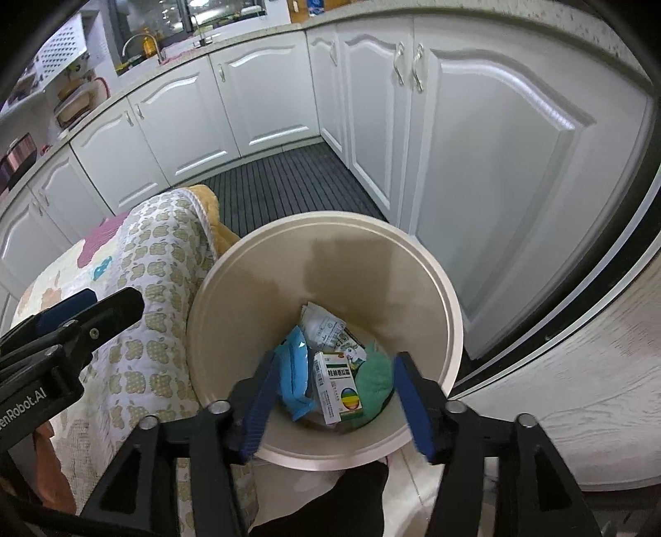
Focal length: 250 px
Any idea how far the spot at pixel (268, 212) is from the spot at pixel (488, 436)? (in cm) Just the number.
107.4
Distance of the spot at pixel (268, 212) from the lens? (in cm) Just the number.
101.0
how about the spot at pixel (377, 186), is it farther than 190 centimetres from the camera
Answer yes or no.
no
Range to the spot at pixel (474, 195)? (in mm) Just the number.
383
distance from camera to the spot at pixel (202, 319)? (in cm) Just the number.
23.4
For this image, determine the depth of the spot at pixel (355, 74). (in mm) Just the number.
573
